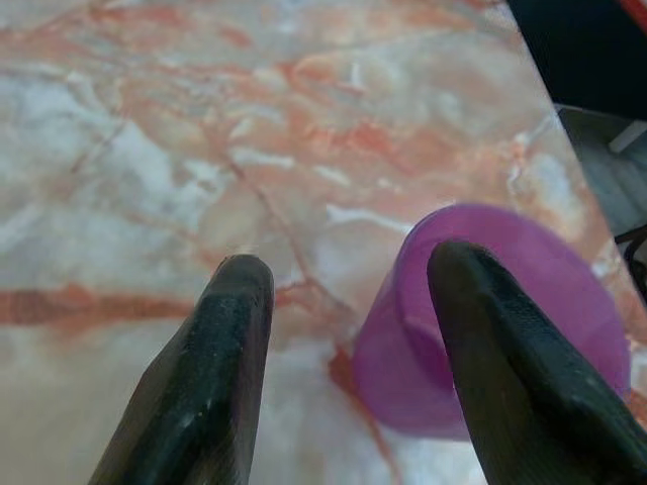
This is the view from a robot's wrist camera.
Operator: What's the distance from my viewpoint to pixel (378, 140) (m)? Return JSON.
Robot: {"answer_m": 0.273}
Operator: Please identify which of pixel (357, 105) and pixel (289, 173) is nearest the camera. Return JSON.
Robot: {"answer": "pixel (289, 173)"}
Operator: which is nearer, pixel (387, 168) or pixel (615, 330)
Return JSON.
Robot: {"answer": "pixel (615, 330)"}
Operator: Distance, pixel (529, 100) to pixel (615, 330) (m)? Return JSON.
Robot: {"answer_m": 0.270}
